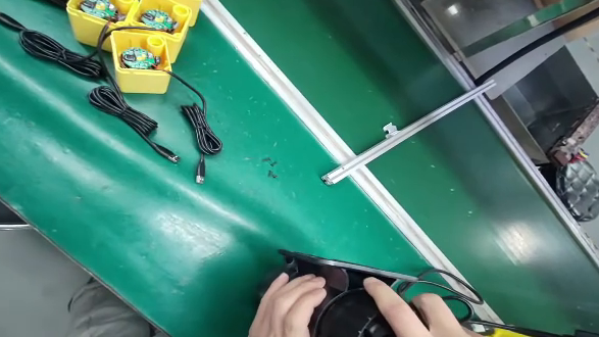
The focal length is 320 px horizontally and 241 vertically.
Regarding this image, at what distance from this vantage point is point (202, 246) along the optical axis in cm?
41.2

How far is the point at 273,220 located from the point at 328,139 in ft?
0.66

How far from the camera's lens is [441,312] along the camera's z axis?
23.8 centimetres

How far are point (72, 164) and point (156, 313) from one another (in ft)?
0.84

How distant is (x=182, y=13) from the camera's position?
391mm

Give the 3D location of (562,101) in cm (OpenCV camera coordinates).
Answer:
(98.4, -33.0, 124.6)

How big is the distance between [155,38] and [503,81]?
0.87 m

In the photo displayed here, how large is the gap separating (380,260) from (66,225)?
46.2cm

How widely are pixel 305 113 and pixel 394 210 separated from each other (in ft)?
0.90

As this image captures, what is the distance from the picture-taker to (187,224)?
0.41 metres

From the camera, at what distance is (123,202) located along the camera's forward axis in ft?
1.25

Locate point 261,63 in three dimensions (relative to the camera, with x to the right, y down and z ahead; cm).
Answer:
(-6.0, -21.7, 51.1)

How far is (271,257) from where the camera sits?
1.476ft

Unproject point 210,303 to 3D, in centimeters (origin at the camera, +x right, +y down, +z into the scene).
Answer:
(-11.6, 23.3, 40.2)

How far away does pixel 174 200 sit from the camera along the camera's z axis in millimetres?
408

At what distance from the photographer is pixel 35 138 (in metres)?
0.36

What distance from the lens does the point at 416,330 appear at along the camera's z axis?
8.68 inches

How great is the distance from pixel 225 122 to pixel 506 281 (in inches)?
29.12
